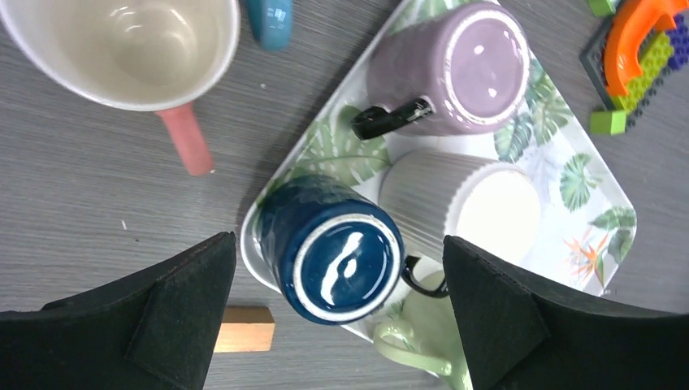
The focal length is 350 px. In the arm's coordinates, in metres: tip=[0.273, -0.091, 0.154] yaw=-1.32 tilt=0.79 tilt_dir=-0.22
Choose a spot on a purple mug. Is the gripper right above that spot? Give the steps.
Purple mug: at (448, 69)
Spot straight below the gripper: (279, 198)
Gap right in the picture ~ 0.092 m
Gap up in the picture ~ 0.082 m
Picture right, in the arm's axes = (cos(yaw), sin(yaw)) = (cos(-1.32), sin(-1.32)) = (0.248, -0.969)
Picture up, in the arm's axes = (-sin(yaw), cos(yaw)) = (0.969, 0.248)
Move = gap right * picture right + gap up * picture up = 0.092 * (0.248, -0.969) + 0.082 * (0.969, 0.248) = (0.102, -0.069) m
Target = tip + move = (0.273, -0.091) + (0.102, -0.069) = (0.375, -0.160) m
Distance to move = sqrt(0.102**2 + (-0.069)**2) = 0.123 m
Lined up (within 0.02 m)? 0.123 >= 0.02, so no
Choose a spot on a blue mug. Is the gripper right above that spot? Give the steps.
Blue mug: at (331, 239)
Spot straight below the gripper: (279, 198)
Gap right in the picture ~ 0.017 m
Gap up in the picture ~ -0.017 m
Picture right, in the arm's axes = (cos(yaw), sin(yaw)) = (cos(-1.32), sin(-1.32)) = (0.248, -0.969)
Picture up, in the arm's axes = (-sin(yaw), cos(yaw)) = (0.969, 0.248)
Move = gap right * picture right + gap up * picture up = 0.017 * (0.248, -0.969) + (-0.017) * (0.969, 0.248) = (-0.012, -0.021) m
Target = tip + move = (0.273, -0.091) + (-0.012, -0.021) = (0.261, -0.112) m
Distance to move = sqrt((-0.012)**2 + (-0.021)**2) = 0.024 m
Lined up (within 0.02 m)? 0.024 >= 0.02, so no
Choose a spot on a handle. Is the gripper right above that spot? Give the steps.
Handle: at (178, 117)
Spot straight below the gripper: (279, 198)
Gap right in the picture ~ -0.058 m
Gap up in the picture ~ 0.052 m
Picture right, in the arm's axes = (cos(yaw), sin(yaw)) = (cos(-1.32), sin(-1.32)) = (0.248, -0.969)
Picture up, in the arm's axes = (-sin(yaw), cos(yaw)) = (0.969, 0.248)
Move = gap right * picture right + gap up * picture up = -0.058 * (0.248, -0.969) + 0.052 * (0.969, 0.248) = (0.036, 0.069) m
Target = tip + move = (0.273, -0.091) + (0.036, 0.069) = (0.309, -0.022) m
Distance to move = sqrt(0.036**2 + 0.069**2) = 0.078 m
Lined up (within 0.02 m)? 0.078 >= 0.02, so no
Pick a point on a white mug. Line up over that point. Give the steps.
White mug: at (137, 53)
Spot straight below the gripper: (279, 198)
Gap right in the picture ~ -0.080 m
Gap up in the picture ~ 0.095 m
Picture right, in the arm's axes = (cos(yaw), sin(yaw)) = (cos(-1.32), sin(-1.32)) = (0.248, -0.969)
Picture up, in the arm's axes = (-sin(yaw), cos(yaw)) = (0.969, 0.248)
Move = gap right * picture right + gap up * picture up = -0.080 * (0.248, -0.969) + 0.095 * (0.969, 0.248) = (0.072, 0.101) m
Target = tip + move = (0.273, -0.091) + (0.072, 0.101) = (0.345, 0.010) m
Distance to move = sqrt(0.072**2 + 0.101**2) = 0.124 m
Lined up to begin with (within 0.02 m)? 0.124 >= 0.02, so no
